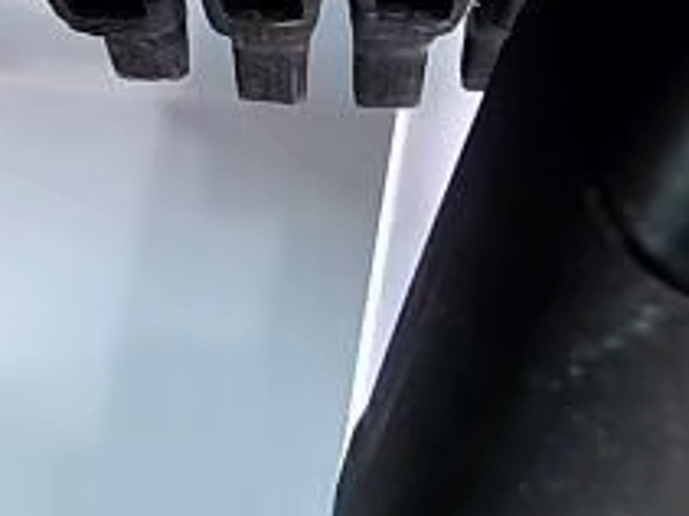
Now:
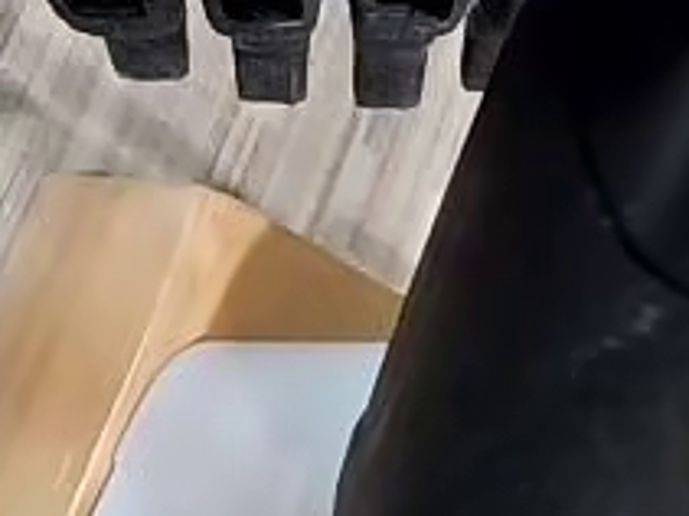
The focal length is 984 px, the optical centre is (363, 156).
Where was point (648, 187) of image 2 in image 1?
on the gripper
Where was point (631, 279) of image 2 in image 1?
on the gripper
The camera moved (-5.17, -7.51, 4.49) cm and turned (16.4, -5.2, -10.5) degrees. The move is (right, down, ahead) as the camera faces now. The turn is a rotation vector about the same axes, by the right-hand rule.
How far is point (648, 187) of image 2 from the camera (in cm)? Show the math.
In image 1: it moves with the camera, so can't triangulate
Depth by eye: about 6.0 cm
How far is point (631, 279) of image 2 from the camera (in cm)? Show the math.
In image 1: it moves with the camera, so can't triangulate
Depth by eye: about 6.2 cm
